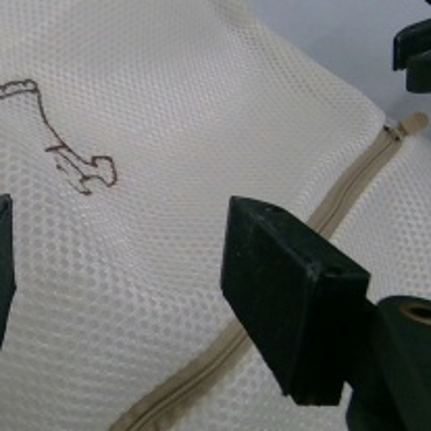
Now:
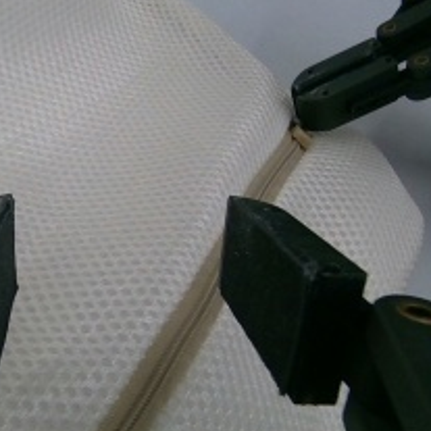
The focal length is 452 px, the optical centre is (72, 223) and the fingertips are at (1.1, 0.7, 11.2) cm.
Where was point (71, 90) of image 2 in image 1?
[185, 98]
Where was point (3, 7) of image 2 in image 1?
[135, 28]
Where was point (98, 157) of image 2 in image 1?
[207, 152]
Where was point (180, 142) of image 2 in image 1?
[271, 148]
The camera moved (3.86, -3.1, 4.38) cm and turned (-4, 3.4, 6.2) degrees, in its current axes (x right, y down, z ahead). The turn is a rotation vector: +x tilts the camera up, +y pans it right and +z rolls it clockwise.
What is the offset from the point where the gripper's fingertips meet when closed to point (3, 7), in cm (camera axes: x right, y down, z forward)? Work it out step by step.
Same point in image 1: (135, 28)
Lens distortion: small
With the camera's turn undone = (135, 28) rotated by (4, -3.4, -6.2) degrees = (86, -14)
Disparity in x = 86 - 3 = 83 px
Pixels from centre = 86 - 72 = 14 px
Depth = (focal length * move right - pixels from centre * move ahead) / disparity = (452 * 3.86 - 14 * 4.38) / 83 = (1744.72 - 61.32) / 83 = 1683.4 / 83 = 20.3 cm
Right of the camera = (x - centre x) * depth / focal length = (3 - 72) * 20.3 / 452 = -3.1 cm
Down from the camera = (y - centre y) * depth / focal length = (7 - 223) * 20.3 / 452 = -9.7 cm
Offset = (right, down, depth) - fingertips = (-3.1, -9.7, 20.3) - (1.1, 0.7, 11.2) = (-4.2, -10.4, 9.1) cm
Between the fingers? no
